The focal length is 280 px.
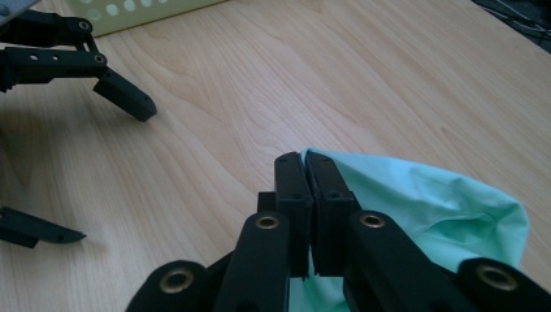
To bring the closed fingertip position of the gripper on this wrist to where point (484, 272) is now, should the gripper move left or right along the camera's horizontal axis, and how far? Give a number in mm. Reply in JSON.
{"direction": "right", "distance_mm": 32}

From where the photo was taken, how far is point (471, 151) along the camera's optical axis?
0.742 feet

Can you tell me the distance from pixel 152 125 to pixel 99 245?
0.090 metres

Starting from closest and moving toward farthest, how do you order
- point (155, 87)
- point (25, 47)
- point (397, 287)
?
point (397, 287) → point (25, 47) → point (155, 87)

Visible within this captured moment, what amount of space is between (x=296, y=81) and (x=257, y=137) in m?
0.069

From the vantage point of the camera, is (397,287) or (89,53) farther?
(89,53)

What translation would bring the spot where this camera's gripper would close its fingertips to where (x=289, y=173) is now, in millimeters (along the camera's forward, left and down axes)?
(-20, 4, -1)

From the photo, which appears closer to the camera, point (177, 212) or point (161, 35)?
point (177, 212)

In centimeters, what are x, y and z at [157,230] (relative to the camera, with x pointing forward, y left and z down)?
(17.7, 7.3, 4.7)

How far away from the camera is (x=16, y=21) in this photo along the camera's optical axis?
0.496ft

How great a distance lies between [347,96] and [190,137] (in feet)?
0.446

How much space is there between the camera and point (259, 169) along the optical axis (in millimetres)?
204

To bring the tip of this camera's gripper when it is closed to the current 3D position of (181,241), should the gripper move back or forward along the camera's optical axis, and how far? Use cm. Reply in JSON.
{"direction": "forward", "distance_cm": 6.2}

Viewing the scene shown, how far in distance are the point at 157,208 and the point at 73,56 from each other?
10.6 cm

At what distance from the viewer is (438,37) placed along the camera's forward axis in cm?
29.9

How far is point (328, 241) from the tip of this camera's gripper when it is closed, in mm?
38

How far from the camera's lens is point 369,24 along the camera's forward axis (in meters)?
0.301

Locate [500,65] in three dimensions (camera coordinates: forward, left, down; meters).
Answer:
(0.284, -0.229, -0.091)

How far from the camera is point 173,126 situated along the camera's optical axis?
0.709ft

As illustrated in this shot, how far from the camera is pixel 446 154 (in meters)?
0.223

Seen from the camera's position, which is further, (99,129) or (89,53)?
(99,129)

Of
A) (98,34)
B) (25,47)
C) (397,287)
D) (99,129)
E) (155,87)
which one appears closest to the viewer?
(397,287)

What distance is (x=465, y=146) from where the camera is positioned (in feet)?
0.749

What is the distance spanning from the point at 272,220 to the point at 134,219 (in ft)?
0.463

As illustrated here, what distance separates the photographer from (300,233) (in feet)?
0.255

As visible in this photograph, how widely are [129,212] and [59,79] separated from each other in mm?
139

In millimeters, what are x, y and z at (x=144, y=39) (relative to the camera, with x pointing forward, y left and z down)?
(261, 121, -108)
